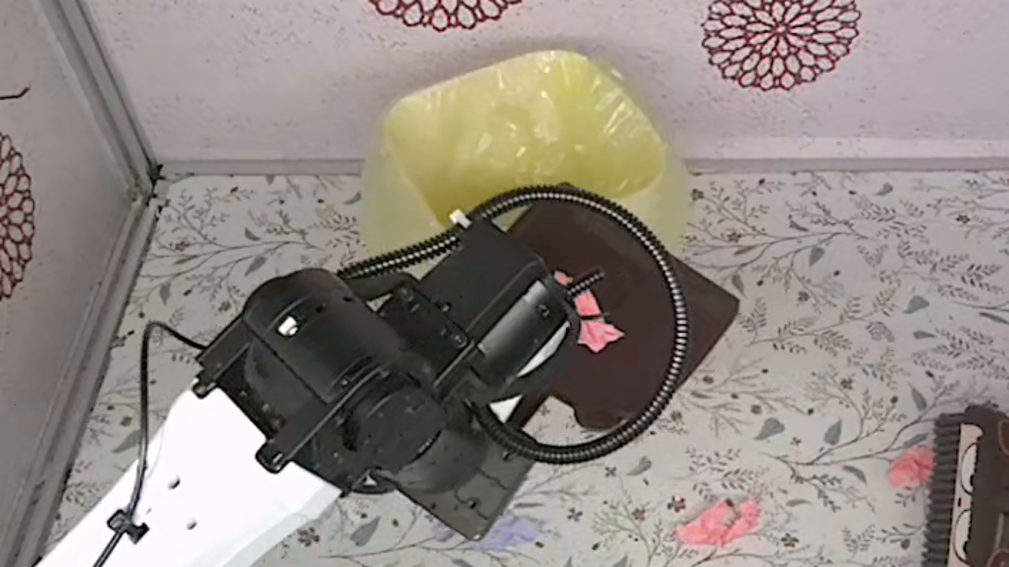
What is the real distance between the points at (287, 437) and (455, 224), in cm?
14.4
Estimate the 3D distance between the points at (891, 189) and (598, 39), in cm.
37.9
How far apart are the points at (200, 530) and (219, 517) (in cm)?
0.8
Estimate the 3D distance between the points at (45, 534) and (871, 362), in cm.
79.8
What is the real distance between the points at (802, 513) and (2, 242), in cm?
78.9
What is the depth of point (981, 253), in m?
1.16
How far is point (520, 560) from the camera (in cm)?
93.4
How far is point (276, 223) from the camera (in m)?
1.18
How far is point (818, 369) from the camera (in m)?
1.06
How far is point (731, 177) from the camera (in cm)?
123.4
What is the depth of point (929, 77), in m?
1.20
